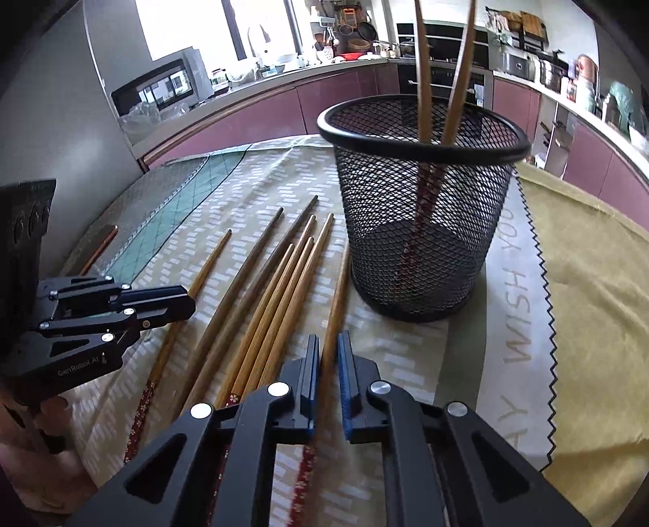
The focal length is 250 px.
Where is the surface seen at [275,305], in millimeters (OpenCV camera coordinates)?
(-31, 15, 149)

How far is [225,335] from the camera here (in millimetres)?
141

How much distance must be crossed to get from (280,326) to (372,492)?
10.1 centimetres

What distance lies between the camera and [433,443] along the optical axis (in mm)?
64

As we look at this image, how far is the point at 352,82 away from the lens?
46.73 inches

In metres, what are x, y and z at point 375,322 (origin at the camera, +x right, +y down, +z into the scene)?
(0.027, 0.023, 0.134)

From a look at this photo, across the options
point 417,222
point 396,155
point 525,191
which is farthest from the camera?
point 525,191

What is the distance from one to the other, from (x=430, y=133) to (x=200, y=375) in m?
0.183

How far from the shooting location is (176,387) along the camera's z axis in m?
0.126

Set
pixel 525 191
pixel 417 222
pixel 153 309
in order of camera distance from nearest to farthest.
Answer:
pixel 417 222 → pixel 153 309 → pixel 525 191

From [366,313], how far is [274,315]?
0.176 feet

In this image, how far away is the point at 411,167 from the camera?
0.065 m

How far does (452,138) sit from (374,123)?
0.041m

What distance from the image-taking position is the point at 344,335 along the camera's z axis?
116 millimetres

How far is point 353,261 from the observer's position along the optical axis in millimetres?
139

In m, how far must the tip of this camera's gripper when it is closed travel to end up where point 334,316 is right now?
0.019

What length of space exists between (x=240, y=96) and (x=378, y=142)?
0.875 m

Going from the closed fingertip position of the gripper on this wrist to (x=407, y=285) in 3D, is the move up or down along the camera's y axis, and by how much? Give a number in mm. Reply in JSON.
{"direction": "up", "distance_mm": 34}

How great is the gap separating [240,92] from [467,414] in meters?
0.946

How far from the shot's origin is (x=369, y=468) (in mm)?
87

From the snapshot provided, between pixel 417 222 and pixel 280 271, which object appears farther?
pixel 280 271

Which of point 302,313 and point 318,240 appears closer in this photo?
point 302,313

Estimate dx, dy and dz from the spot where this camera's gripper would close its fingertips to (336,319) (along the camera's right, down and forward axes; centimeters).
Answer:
(0.5, -1.5, 0.6)

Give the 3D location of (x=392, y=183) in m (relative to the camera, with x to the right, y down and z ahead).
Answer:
(0.021, -0.031, 0.075)

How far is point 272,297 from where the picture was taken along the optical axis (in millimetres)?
152

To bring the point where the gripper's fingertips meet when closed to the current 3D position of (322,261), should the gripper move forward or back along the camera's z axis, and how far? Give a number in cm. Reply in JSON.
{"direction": "forward", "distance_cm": 4.0}

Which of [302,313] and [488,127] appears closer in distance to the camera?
[488,127]
